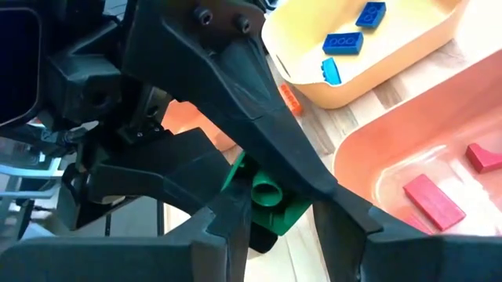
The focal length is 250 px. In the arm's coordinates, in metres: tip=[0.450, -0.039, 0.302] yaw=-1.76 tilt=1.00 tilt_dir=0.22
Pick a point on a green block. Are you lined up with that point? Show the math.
Green block: pixel (279, 207)
Where the gripper would land if lowered straight down: (277, 186)
Gap right in the picture ≈ 0.000 m
Gap up in the picture ≈ -0.008 m
Picture right, in the arm's axes = (cos(yaw), sin(yaw)) = (cos(-1.76), sin(-1.76)) = (-0.188, -0.982)
Picture up, in the arm's axes = (-sin(yaw), cos(yaw)) = (0.982, -0.188)
Move = gap right * picture right + gap up * picture up = 0.000 * (-0.188, -0.982) + (-0.008) * (0.982, -0.188) = (-0.008, 0.002) m
Target = tip + move = (0.450, -0.039) + (-0.008, 0.002) = (0.442, -0.037) m
Length of the move = sqrt((-0.008)^2 + 0.002^2) = 0.008 m
Lined up (within 0.02 m)? 0.008 < 0.02, so yes
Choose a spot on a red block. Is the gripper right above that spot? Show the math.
Red block: pixel (426, 195)
Where the gripper would land if lowered straight down: (277, 186)
Gap right in the picture ≈ 0.068 m
Gap up in the picture ≈ 0.057 m (as if seen from straight overhead; perspective puts the point's pixel below the landing spot)
Picture right, in the arm's axes = (cos(yaw), sin(yaw)) = (cos(-1.76), sin(-1.76)) = (-0.188, -0.982)
Picture up, in the arm's axes = (-sin(yaw), cos(yaw)) = (0.982, -0.188)
Move = gap right * picture right + gap up * picture up = 0.068 * (-0.188, -0.982) + 0.057 * (0.982, -0.188) = (0.043, -0.077) m
Target = tip + move = (0.450, -0.039) + (0.043, -0.077) = (0.493, -0.116) m
Length of the move = sqrt(0.043^2 + (-0.077)^2) = 0.088 m
Lined up (within 0.02 m)? 0.088 >= 0.02, so no
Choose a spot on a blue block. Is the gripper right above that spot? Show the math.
Blue block: pixel (342, 43)
Where the gripper would land if lowered straight down: (277, 186)
Gap right in the picture ≈ 0.023 m
Gap up in the picture ≈ 0.337 m
Picture right, in the arm's axes = (cos(yaw), sin(yaw)) = (cos(-1.76), sin(-1.76)) = (-0.188, -0.982)
Picture up, in the arm's axes = (-sin(yaw), cos(yaw)) = (0.982, -0.188)
Move = gap right * picture right + gap up * picture up = 0.023 * (-0.188, -0.982) + 0.337 * (0.982, -0.188) = (0.327, -0.086) m
Target = tip + move = (0.450, -0.039) + (0.327, -0.086) = (0.777, -0.125) m
Length of the move = sqrt(0.327^2 + (-0.086)^2) = 0.338 m
Lined up (within 0.02 m)? 0.338 >= 0.02, so no
